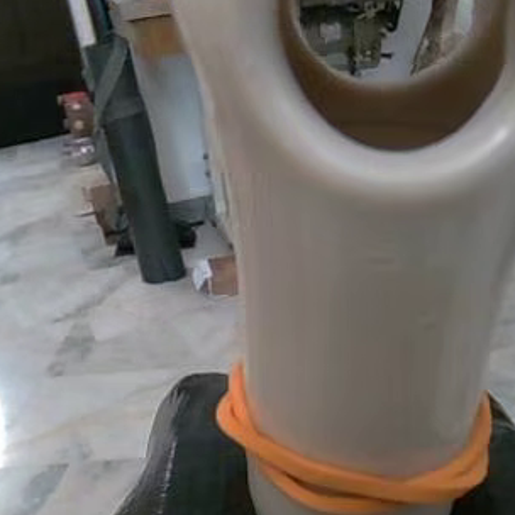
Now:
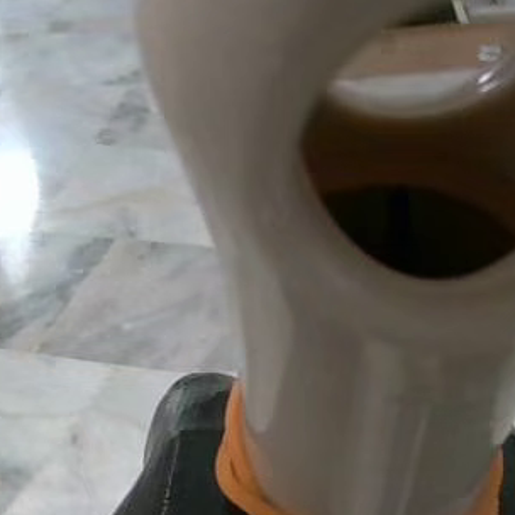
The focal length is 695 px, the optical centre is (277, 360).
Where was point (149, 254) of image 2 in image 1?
[103, 473]
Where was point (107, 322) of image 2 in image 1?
out of view
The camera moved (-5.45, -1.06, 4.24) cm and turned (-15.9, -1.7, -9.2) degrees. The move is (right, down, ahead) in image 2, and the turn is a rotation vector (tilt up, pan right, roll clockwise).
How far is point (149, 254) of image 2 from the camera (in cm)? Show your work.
Same point in image 1: (103, 473)
Lens distortion: small
Without the rotation = (103, 473) rotated by (15.9, 1.7, 9.2) degrees = (125, 252)
Shift in x = 125 - 149 = -24 px
Pixels from centre = 125 - 277 = -152 px
Depth = (focal length × move right - pixels from centre × move ahead) / shift = (695 × (-5.45) - (-152) × 4.24) / (-24) = (-3787.75 - (-644.48)) / (-24) = -3143.27 / (-24) = 131.0 cm
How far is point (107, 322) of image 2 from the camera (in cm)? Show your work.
Same point in image 1: out of view, so can't triangulate
Depth ≈ 118.8 cm
